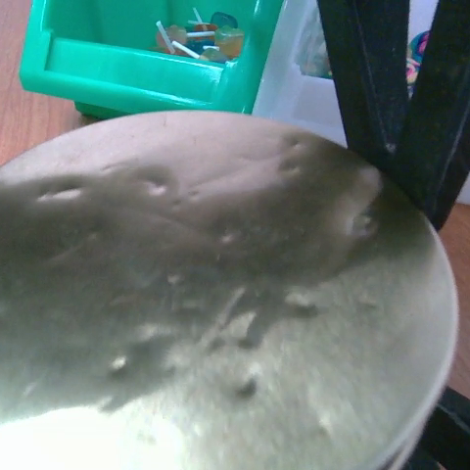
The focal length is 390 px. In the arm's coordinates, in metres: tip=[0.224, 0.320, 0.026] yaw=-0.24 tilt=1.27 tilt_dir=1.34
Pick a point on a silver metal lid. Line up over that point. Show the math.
Silver metal lid: at (188, 291)
Where the gripper would land: (194, 370)
Gap right in the image ≈ -0.001 m
Gap up in the image ≈ -0.015 m (measured in the arm's xy plane; from this camera angle, the point appears above the landing spot)
Image right, in the arm's axes = (cos(yaw), sin(yaw)) = (cos(-0.24), sin(-0.24)) = (0.971, -0.238)
Image up, in the arm's axes = (-sin(yaw), cos(yaw)) = (0.238, 0.971)
Move = gap right · image right + gap up · image up = -0.001 · (0.971, -0.238) + (-0.015) · (0.238, 0.971) = (-0.005, -0.014) m
Target = tip + move = (0.224, 0.320) + (-0.005, -0.014) = (0.219, 0.306) m
Length of the move = √((-0.005)² + (-0.014)²) = 0.015 m
Lined up to begin with (within 0.02 m)? 0.015 < 0.02, so yes
